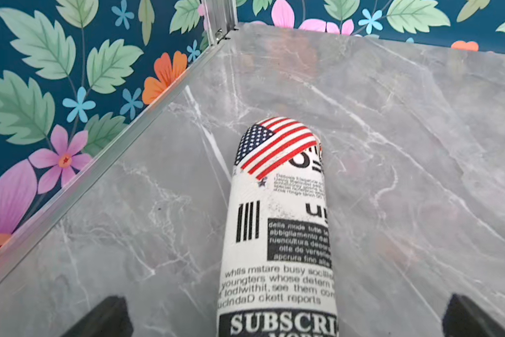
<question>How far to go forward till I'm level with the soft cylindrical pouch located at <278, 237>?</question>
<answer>Around 66 millimeters to go.</answer>
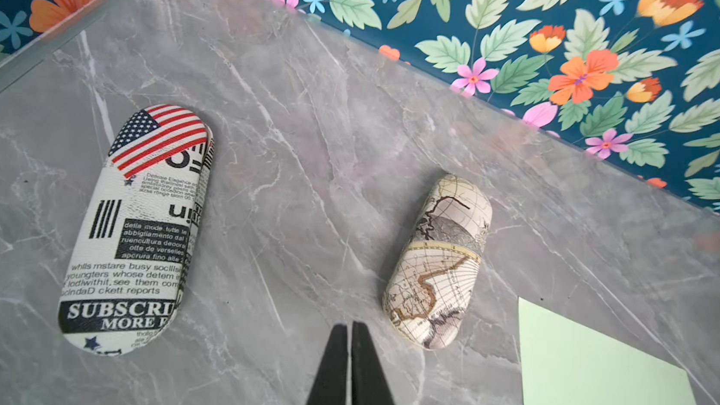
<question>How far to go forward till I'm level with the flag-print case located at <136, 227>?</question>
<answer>Around 88 millimeters to go.</answer>
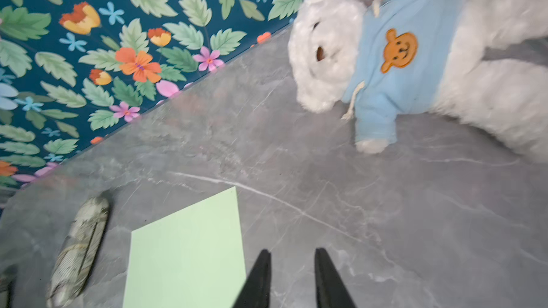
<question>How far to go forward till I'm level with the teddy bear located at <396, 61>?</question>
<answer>Around 162 millimeters to go.</answer>
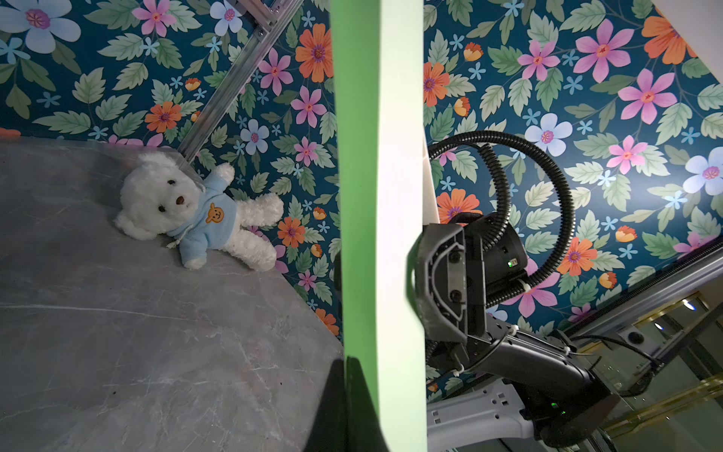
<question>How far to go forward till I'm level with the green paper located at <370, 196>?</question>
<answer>Around 11 millimeters to go.</answer>
